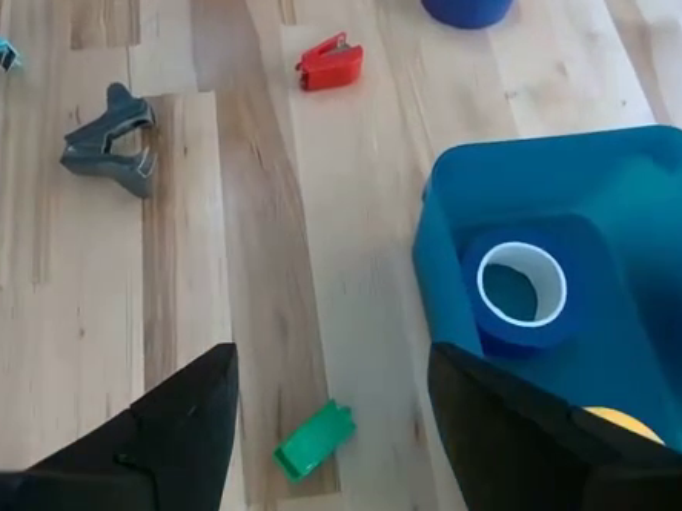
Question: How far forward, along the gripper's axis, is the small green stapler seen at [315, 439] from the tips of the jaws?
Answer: 0.086 m.

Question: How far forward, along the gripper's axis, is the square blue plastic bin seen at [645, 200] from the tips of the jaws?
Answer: 0.150 m.

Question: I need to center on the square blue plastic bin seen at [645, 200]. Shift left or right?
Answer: Right.

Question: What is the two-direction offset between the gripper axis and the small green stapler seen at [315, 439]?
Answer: 0.001 m left, then 0.089 m down.

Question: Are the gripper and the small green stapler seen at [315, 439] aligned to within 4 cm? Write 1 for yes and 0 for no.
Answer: 0

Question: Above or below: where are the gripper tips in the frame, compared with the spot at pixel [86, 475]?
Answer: Above.

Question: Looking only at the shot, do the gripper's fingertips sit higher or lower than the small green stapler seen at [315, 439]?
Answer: Higher.

